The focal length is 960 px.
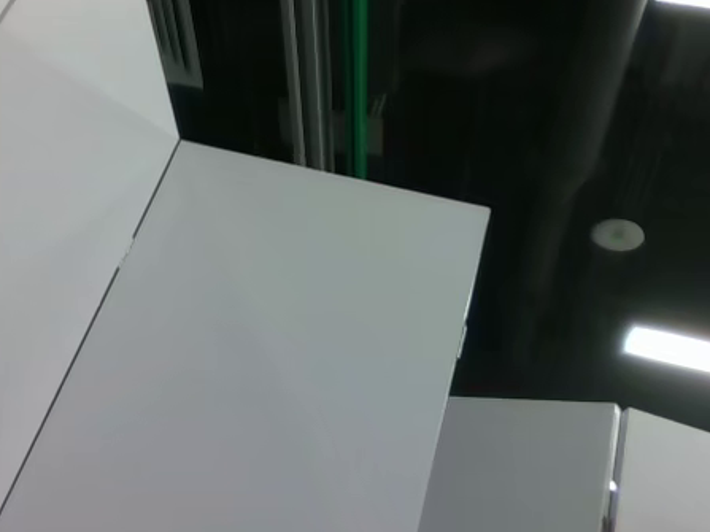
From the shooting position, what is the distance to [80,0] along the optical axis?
81.4 cm

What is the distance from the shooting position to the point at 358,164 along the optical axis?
274.9cm

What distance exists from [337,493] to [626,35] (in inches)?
76.55

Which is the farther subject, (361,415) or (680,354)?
(680,354)

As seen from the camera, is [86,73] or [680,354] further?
[680,354]

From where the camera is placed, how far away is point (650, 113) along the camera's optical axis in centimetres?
301.2

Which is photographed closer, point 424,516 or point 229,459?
point 229,459

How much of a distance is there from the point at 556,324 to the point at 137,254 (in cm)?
325.4

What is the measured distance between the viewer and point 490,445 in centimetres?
158.3

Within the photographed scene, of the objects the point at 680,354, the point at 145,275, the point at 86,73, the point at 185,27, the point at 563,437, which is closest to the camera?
the point at 86,73

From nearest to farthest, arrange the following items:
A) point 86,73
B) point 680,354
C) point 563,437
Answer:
point 86,73, point 563,437, point 680,354

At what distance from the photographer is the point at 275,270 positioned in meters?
1.049

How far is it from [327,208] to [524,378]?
3.437m

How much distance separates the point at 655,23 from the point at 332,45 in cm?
90.4

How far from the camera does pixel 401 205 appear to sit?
1113 millimetres

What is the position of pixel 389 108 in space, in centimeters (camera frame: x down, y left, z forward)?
(-49.1, -10.9, 300.8)

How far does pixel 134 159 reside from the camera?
100.9 cm

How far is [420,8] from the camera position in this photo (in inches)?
104.96

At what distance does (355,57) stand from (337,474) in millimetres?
1738

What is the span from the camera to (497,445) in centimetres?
157.6

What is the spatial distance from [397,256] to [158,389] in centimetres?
30.0

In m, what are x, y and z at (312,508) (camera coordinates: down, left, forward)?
(0.228, 0.041, 0.918)

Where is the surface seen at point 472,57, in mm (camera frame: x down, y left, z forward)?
(-597, -336, 2786)
